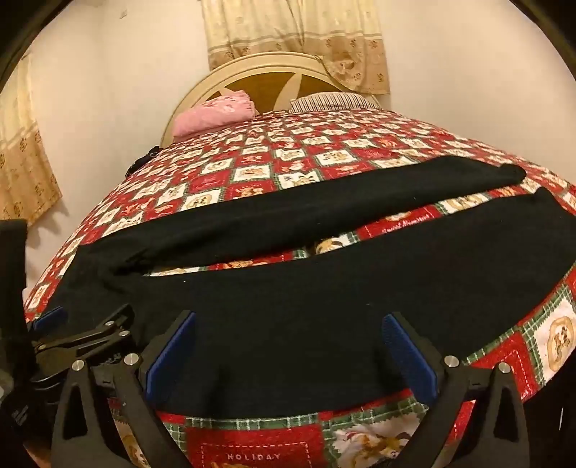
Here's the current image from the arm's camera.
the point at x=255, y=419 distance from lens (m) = 0.12
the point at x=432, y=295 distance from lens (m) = 0.14
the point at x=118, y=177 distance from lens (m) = 1.53
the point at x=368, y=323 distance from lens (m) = 0.15
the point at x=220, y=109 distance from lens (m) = 1.15
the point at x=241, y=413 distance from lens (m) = 0.12
